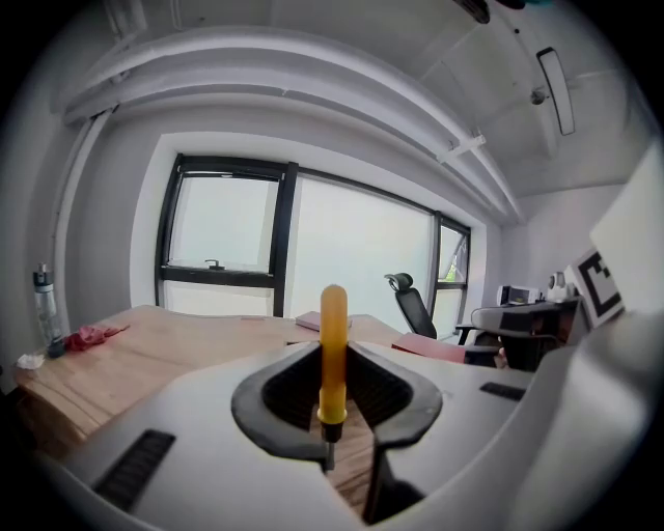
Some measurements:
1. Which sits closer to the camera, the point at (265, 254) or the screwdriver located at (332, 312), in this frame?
Pretty sure it's the screwdriver located at (332, 312).
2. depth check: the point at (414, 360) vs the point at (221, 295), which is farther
My answer is the point at (221, 295).
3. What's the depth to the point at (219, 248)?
I'd say 99.9 cm.
